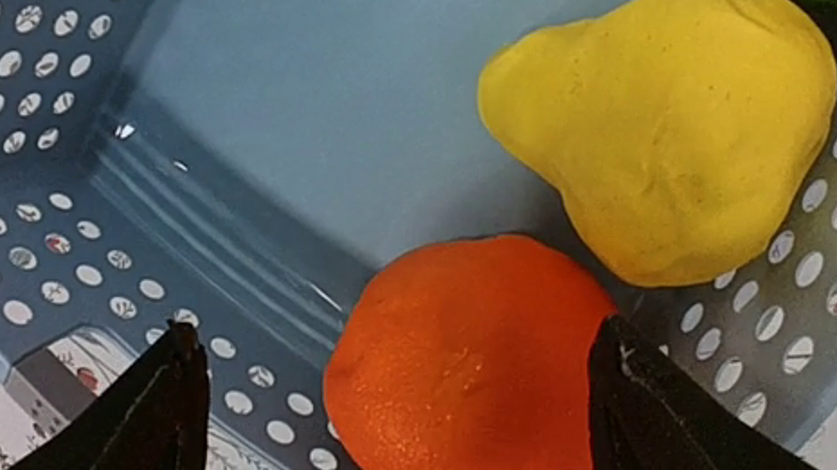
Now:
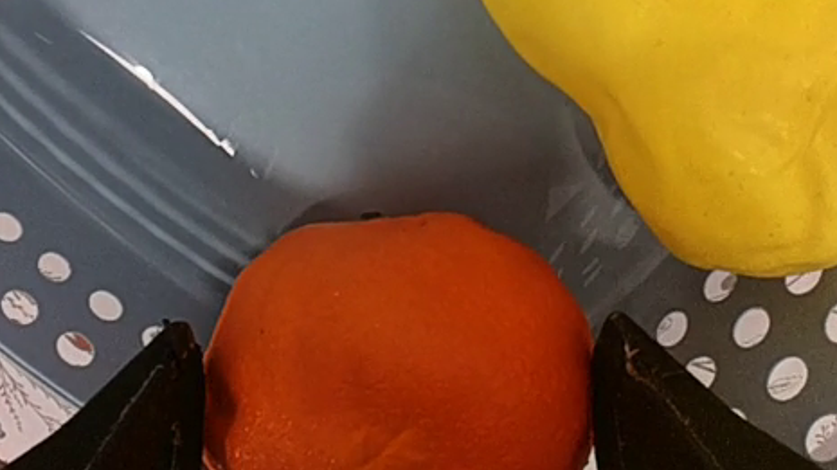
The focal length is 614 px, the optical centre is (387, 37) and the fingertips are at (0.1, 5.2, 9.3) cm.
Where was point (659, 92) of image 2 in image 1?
[575, 156]
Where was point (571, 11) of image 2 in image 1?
[525, 113]
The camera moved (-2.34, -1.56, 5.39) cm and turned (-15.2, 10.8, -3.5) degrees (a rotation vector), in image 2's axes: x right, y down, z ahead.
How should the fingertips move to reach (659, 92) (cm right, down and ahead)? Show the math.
Match in image 1: (575, 156)
Lens distortion: large, but it has little effect on this depth
Without the rotation = (575, 156) rotated by (15.2, -10.8, 3.5) degrees = (449, -3)
Disparity in x = 449 - 659 = -210 px
Pixels from centre = 449 - 387 = 62 px
Depth = (focal length · move right - pixels from centre · move ahead) / disparity = (614 · (-2.34) - 62 · 5.39) / (-210) = (-1436.76 - 334.18) / (-210) = -1770.94 / (-210) = 8.4 cm
Right of the camera ≈ 4.0 cm
Down from the camera ≈ 0.8 cm
From the fingertips = (right, down, depth) - fingertips = (4.0, 0.8, 8.4) - (0.1, 5.2, 9.3) = (3.9, -4.4, -0.9) cm
If I closed now, would that point be between the fingertips? no
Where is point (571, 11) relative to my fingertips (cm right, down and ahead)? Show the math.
Match in image 1: (525, 113)
Lens distortion: small
Without the rotation = (525, 113) rotated by (15.2, -10.8, 3.5) degrees = (407, -46)
Disparity in x = 407 - 571 = -164 px
Pixels from centre = 407 - 387 = 20 px
Depth = (focal length · move right - pixels from centre · move ahead) / disparity = (614 · (-2.34) - 20 · 5.39) / (-164) = (-1436.76 - 107.8) / (-164) = -1544.56 / (-164) = 9.4 cm
Right of the camera = (x - centre x) · depth / focal length = (571 - 387) · 9.4 / 614 = 2.8 cm
Down from the camera = (y - centre y) · depth / focal length = (11 - 37) · 9.4 / 614 = -0.4 cm
From the fingertips = (right, down, depth) - fingertips = (2.8, -0.4, 9.4) - (0.1, 5.2, 9.3) = (2.7, -5.6, 0.1) cm
If I closed now, would that point be between the fingertips? no
